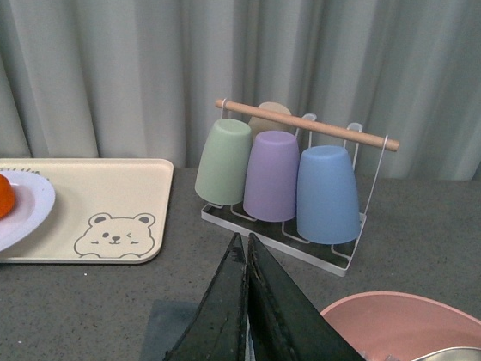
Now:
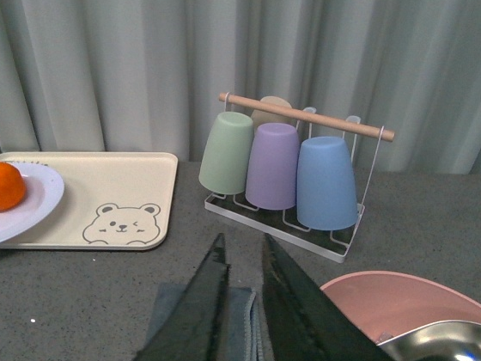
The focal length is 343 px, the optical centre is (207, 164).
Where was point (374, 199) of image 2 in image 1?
[375, 208]
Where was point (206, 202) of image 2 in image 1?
[203, 212]
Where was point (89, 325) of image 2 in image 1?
[79, 346]
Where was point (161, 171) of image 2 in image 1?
[156, 179]
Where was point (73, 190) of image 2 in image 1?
[65, 199]
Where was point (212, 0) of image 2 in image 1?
[208, 2]
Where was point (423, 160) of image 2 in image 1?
[425, 166]
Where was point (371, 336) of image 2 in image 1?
[376, 360]
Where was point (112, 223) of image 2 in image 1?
[105, 235]
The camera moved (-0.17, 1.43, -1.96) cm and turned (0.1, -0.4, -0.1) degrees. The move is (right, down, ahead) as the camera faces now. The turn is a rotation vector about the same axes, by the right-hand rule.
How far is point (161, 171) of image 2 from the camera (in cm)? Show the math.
Same point in image 1: (156, 179)
Lens distortion: small
Without the rotation = (156, 179) rotated by (-0.1, 0.4, 0.1) degrees = (158, 179)
Disparity in y = 179 - 171 = 8 px, too small to triangulate
Estimated depth: about 66.3 cm
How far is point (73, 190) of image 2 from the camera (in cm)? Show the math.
Same point in image 1: (65, 199)
Lens distortion: small
Without the rotation = (65, 199) rotated by (-0.1, 0.4, 0.1) degrees = (68, 199)
Disparity in y = 199 - 190 = 9 px, too small to triangulate
Estimated depth: about 61.4 cm
